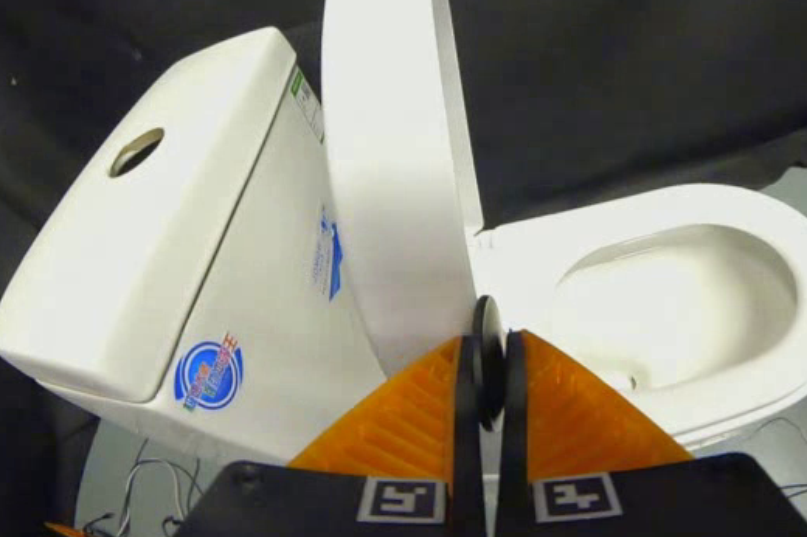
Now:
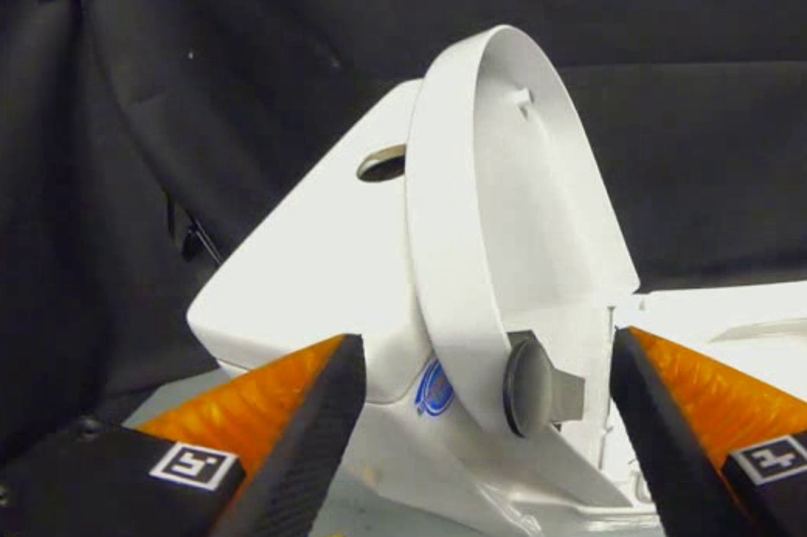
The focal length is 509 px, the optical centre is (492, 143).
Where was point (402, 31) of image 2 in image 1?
[194, 8]
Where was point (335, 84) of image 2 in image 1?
[146, 77]
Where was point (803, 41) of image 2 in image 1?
out of view
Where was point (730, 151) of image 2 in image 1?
[562, 66]
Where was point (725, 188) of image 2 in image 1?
[568, 105]
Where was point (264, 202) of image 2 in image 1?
hidden
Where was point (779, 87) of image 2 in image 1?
out of view
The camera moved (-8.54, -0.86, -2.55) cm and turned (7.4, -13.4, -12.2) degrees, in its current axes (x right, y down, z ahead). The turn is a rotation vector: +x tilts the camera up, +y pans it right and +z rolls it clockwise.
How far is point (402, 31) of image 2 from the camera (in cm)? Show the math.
Same point in image 1: (194, 8)
Lens distortion: too large to triangulate
Estimated depth ~ 72.4 cm
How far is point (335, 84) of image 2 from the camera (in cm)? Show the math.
Same point in image 1: (146, 77)
Lens distortion: too large to triangulate
Estimated depth ~ 77.5 cm
